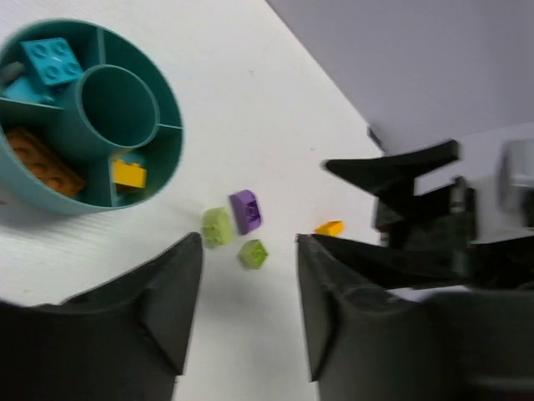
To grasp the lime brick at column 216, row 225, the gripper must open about 4 cm.
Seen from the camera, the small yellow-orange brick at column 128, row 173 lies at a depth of 30 cm.
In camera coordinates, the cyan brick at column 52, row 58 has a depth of 25 cm.
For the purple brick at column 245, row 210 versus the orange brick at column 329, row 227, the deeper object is the orange brick.
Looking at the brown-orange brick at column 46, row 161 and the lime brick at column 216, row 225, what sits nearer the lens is the brown-orange brick.
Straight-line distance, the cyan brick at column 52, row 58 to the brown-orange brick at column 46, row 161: 8 cm.
